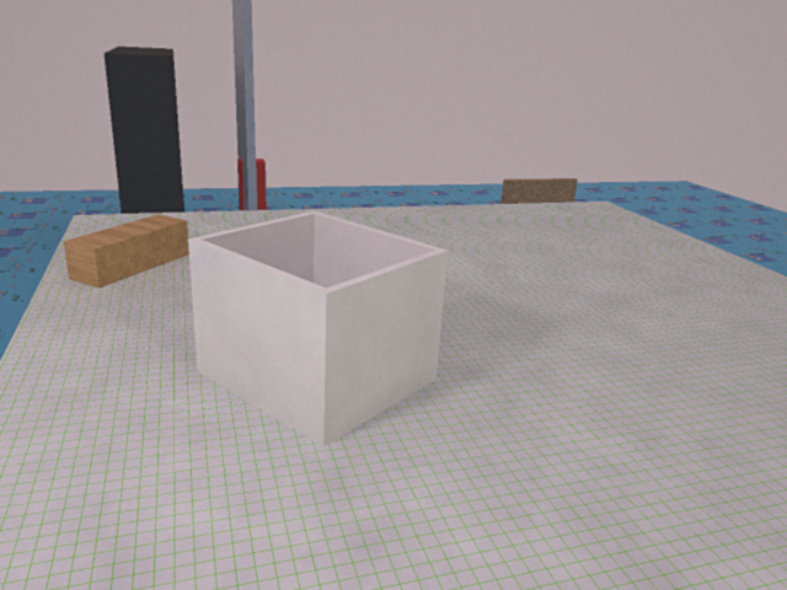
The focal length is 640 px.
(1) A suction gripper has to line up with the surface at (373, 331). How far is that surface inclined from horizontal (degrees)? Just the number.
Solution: 90
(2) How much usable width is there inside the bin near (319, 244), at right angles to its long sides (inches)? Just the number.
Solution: 5.0
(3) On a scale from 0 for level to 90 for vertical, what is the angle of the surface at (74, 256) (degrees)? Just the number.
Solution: 90
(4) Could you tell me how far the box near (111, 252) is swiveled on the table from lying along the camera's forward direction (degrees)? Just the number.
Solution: 25
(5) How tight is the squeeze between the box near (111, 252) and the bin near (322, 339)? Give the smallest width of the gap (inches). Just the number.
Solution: 9.4
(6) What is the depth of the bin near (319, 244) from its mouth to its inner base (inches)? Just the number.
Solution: 4.6
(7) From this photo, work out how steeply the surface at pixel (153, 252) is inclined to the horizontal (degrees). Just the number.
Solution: 90
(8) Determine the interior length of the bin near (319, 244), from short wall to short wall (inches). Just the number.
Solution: 5.8
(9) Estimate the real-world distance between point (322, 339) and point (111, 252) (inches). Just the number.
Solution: 16.1
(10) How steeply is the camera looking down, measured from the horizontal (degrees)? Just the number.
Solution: 22
